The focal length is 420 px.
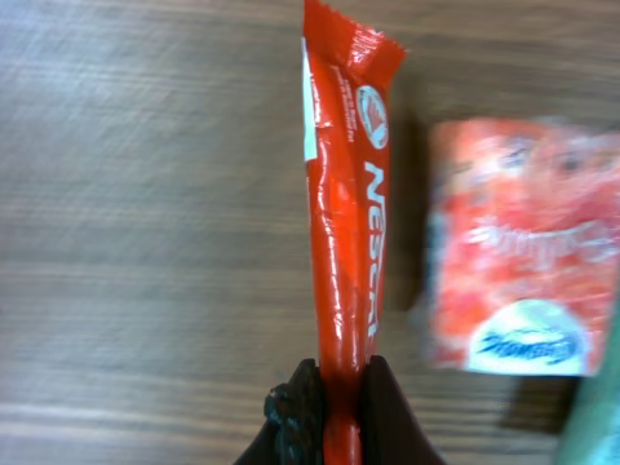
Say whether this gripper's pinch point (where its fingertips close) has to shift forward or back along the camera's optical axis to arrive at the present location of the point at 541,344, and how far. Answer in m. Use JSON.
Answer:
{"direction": "forward", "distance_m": 0.020}

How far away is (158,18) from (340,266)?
100 millimetres

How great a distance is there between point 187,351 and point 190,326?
1.0cm

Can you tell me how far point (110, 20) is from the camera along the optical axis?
0.131m

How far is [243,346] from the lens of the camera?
0.152m

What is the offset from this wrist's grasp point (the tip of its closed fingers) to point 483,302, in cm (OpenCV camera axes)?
(4.2, -1.4, 1.9)

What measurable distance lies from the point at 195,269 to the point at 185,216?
1.8cm

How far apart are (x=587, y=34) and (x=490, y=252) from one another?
80 mm

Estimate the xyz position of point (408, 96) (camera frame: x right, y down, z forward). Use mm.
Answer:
(32, -44, 132)

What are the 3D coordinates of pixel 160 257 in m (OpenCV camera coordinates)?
(-0.050, 0.009, 0.146)

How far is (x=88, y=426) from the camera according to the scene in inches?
6.32

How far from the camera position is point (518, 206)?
0.109 metres

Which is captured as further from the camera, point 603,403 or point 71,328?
point 71,328

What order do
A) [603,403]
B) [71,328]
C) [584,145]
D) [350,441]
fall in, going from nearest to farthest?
[350,441] → [584,145] → [603,403] → [71,328]

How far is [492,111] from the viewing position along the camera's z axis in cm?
13.2

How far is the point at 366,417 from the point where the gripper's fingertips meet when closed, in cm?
1.8

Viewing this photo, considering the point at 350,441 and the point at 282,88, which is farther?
the point at 282,88

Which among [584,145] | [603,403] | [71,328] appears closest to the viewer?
[584,145]

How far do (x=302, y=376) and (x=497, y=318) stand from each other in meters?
0.062

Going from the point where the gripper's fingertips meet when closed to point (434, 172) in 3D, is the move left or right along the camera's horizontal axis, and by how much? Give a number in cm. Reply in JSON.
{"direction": "right", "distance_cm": 2.9}

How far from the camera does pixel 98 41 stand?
0.133 m

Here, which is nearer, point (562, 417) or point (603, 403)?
point (603, 403)

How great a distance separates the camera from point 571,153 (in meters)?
0.106

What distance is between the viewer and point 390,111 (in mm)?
133

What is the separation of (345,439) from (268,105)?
0.324 feet

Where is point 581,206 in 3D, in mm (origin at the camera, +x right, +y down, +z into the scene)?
(74, -7, 107)

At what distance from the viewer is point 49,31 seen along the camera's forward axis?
0.435ft
